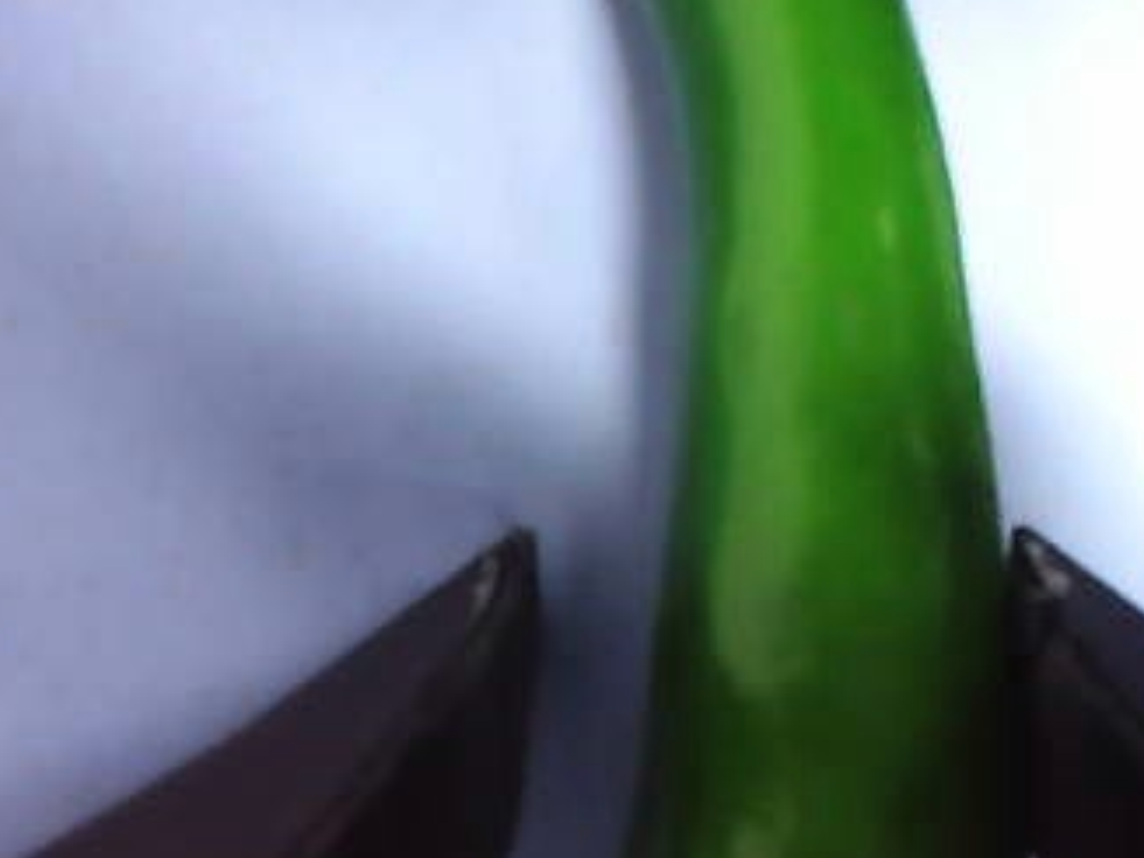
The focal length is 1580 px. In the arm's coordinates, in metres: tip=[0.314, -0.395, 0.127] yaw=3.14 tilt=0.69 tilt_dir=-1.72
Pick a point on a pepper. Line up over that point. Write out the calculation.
Pepper: pixel (820, 330)
Where the gripper would land: (771, 586)
Error right in the image ≈ 0.002 m
Error up in the image ≈ 0.018 m
Image right, in the arm's axes = (cos(yaw), sin(yaw)) = (cos(3.14), sin(3.14)) = (-1.000, 0.002)
Image up, in the arm's axes = (-sin(yaw), cos(yaw)) = (-0.002, -1.000)
Move = error right * image right + error up * image up = 0.002 * (-1.000, 0.002) + 0.018 * (-0.002, -1.000) = (-0.002, -0.018) m
New position = tip + move = (0.314, -0.395) + (-0.002, -0.018) = (0.312, -0.413) m
Length of the move = sqrt((-0.002)^2 + (-0.018)^2) = 0.018 m
Lined up before the move (within 0.02 m)? 0.018 < 0.02, so yes
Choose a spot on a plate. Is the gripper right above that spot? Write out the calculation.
Plate: pixel (47, 127)
Where the gripper would land: (771, 586)
Error right in the image ≈ -0.065 m
Error up in the image ≈ 0.042 m
Image right, in the arm's axes = (cos(yaw), sin(yaw)) = (cos(3.14), sin(3.14)) = (-1.000, 0.002)
Image up, in the arm's axes = (-sin(yaw), cos(yaw)) = (-0.002, -1.000)
Move = error right * image right + error up * image up = -0.065 * (-1.000, 0.002) + 0.042 * (-0.002, -1.000) = (0.065, -0.042) m
New position = tip + move = (0.314, -0.395) + (0.065, -0.042) = (0.379, -0.437) m
Length of the move = sqrt(0.065^2 + (-0.042)^2) = 0.077 m
Lined up (within 0.02 m)? 0.077 >= 0.02, so no
